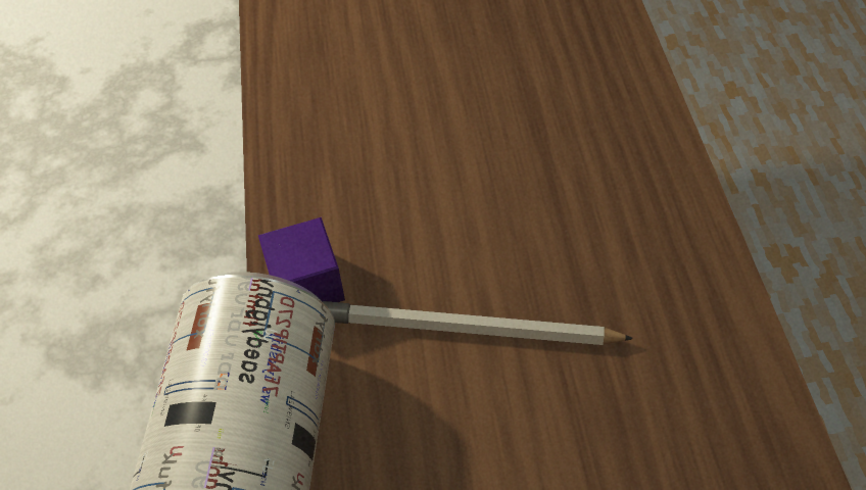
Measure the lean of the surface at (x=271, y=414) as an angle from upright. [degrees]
Around 52°.

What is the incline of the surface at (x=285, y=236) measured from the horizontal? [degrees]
Around 0°.

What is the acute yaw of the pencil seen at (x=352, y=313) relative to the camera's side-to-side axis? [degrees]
Around 6°.

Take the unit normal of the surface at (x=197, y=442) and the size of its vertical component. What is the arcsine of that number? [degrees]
Around 84°.

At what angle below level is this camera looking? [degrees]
Around 56°.

